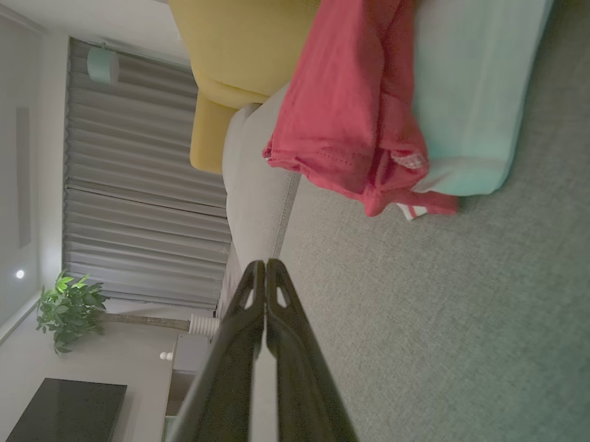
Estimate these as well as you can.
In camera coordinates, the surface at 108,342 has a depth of 3.01 m.
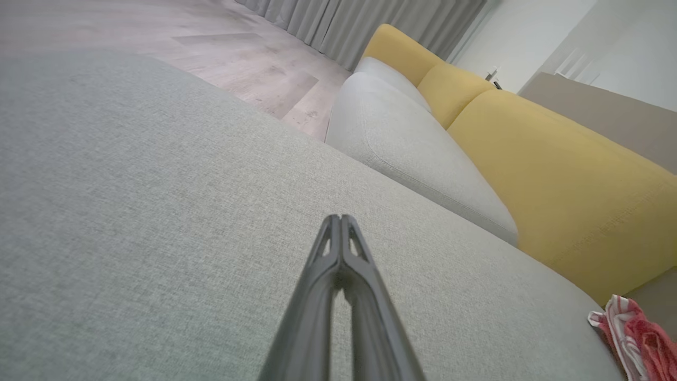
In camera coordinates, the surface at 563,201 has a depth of 0.71 m.
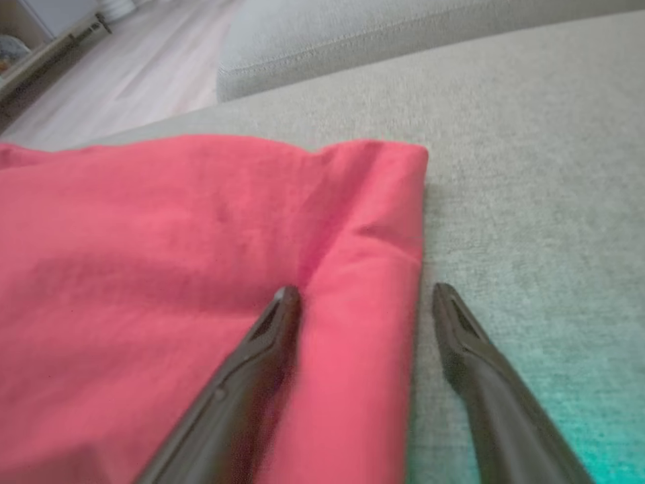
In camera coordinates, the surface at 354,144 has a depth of 0.12 m.
